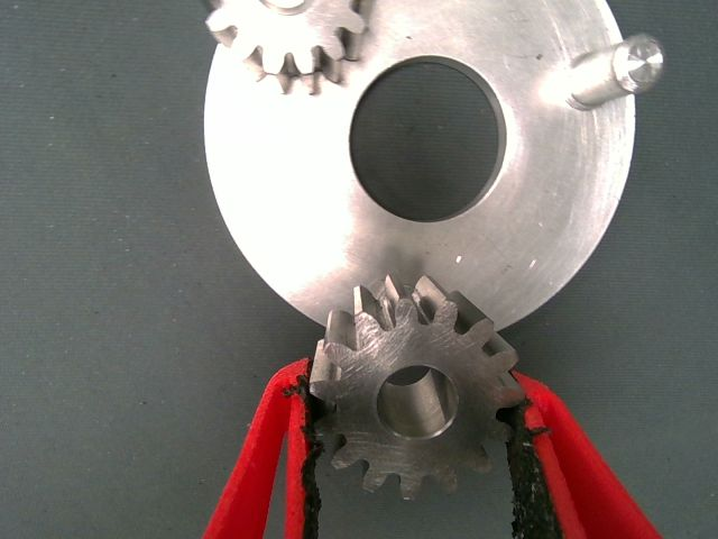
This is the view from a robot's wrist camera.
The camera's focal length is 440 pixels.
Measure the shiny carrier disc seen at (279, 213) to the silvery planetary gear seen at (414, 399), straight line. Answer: About 7.3 centimetres
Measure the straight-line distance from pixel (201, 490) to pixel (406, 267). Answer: About 11.3 centimetres
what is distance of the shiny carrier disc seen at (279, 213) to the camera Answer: About 13.7 centimetres
